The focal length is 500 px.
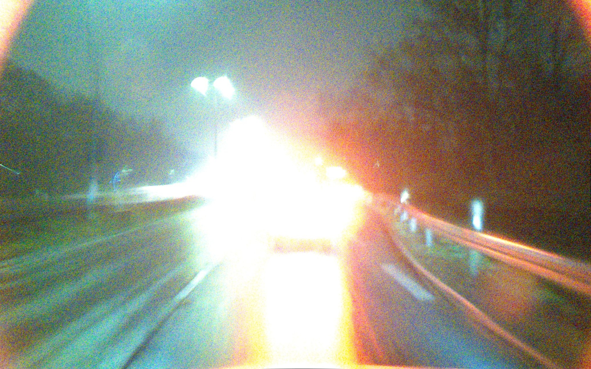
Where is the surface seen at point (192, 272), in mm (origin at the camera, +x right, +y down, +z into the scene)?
(-1842, 1484, 8456)

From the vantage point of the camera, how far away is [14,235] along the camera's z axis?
454 inches

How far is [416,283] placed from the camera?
771cm

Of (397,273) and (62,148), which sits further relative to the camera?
(62,148)

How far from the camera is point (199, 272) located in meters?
8.45

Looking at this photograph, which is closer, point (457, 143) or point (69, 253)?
point (69, 253)

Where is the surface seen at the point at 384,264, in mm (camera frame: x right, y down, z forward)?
(1641, 1535, 9658)

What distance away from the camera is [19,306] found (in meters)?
6.17

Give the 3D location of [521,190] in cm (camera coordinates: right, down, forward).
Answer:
(574, 22, 1291)

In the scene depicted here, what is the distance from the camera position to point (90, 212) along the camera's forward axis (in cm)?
1593

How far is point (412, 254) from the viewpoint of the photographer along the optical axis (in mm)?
10676

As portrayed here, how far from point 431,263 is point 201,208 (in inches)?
859

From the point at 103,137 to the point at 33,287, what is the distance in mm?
10414

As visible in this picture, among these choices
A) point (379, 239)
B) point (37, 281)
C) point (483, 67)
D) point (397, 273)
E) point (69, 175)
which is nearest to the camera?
point (37, 281)

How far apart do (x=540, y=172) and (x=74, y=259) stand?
35.3ft

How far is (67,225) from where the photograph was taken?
14.2 m

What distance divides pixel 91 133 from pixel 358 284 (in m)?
12.5

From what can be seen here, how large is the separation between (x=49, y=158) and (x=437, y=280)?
42.7 metres

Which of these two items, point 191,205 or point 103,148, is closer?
point 103,148

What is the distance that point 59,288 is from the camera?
7.14 metres

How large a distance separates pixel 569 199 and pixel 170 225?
1275 cm

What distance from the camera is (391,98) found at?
96.2 feet

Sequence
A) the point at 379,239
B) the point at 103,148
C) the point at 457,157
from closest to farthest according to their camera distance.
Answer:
the point at 379,239 → the point at 103,148 → the point at 457,157
